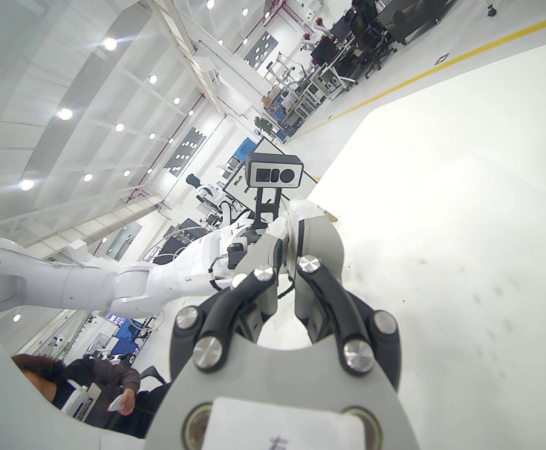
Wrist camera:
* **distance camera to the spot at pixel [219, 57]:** 453 cm.
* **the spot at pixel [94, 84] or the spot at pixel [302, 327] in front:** The spot at pixel [302, 327].
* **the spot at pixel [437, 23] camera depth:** 275 cm.
